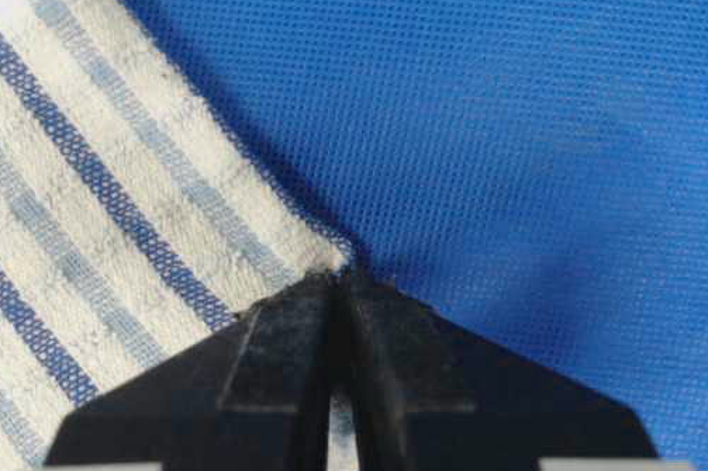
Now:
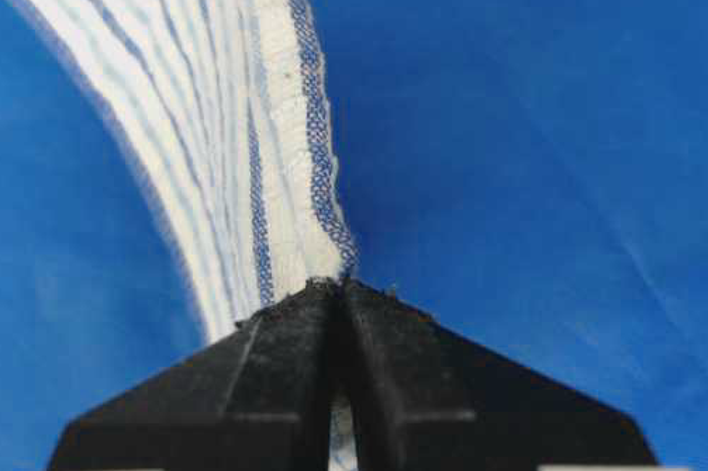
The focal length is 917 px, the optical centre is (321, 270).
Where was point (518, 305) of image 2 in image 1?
[543, 81]
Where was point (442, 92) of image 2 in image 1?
out of view
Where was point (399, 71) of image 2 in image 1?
out of view
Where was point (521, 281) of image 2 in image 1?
[548, 29]
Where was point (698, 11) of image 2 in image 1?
out of view
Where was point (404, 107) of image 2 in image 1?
out of view
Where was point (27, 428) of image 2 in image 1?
out of view
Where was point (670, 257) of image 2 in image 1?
out of view
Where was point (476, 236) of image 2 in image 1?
out of view
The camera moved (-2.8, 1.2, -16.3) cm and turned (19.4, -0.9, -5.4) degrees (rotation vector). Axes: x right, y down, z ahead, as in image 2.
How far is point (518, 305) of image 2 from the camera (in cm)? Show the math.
In image 1: (543, 81)
Lens distortion: small
Without the rotation = (543, 81) rotated by (-19.4, 0.9, 5.4) degrees = (559, 417)
Shift in y = 417 − 305 = 112 px
Pixels from centre = 417 − 270 = 147 px
Depth = (focal length × move down − pixels from centre × move ahead) / shift = (917 × 1.2 − 147 × (-16.3)) / 112 = (1100.4 − (-2396.1)) / 112 = 3496.5 / 112 = 31.2 cm
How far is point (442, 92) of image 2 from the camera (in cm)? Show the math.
In image 1: out of view, so can't triangulate
Estimated depth ≈ 33.3 cm
